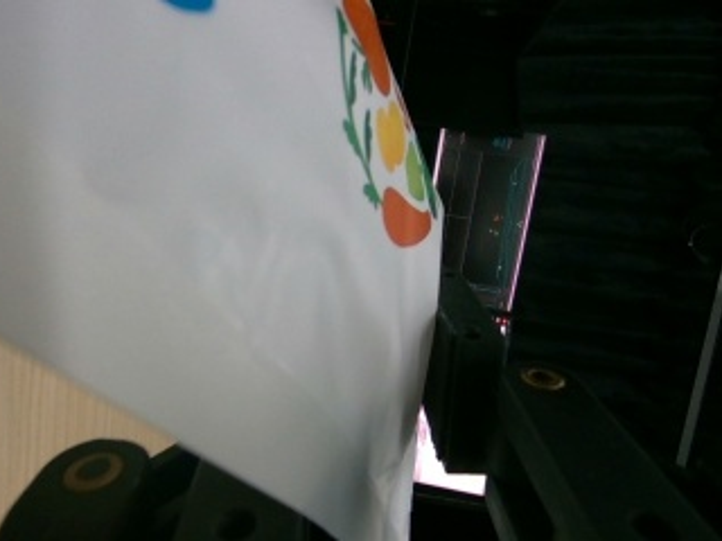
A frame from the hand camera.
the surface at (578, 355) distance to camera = 2.503 meters
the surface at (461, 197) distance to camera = 2.323 meters
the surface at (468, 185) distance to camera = 2.310 meters
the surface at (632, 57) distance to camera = 2.179 meters
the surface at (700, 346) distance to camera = 2.434 meters
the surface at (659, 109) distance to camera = 2.220 meters
